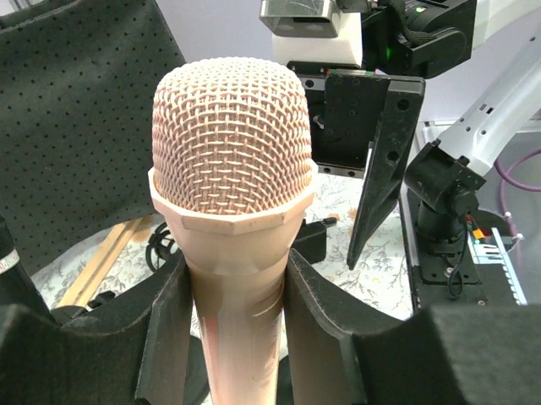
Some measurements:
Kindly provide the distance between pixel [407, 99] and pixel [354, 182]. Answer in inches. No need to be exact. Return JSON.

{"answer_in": 19}

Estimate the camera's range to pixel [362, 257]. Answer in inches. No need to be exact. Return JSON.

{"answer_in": 22}

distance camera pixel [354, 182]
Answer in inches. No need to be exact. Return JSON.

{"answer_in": 27}

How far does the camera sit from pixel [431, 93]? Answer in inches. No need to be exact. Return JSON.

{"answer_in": 30}

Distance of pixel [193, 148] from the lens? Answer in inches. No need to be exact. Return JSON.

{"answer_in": 3}

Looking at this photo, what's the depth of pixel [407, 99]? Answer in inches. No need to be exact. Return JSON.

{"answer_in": 9}

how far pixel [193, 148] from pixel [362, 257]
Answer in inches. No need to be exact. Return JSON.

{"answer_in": 20}

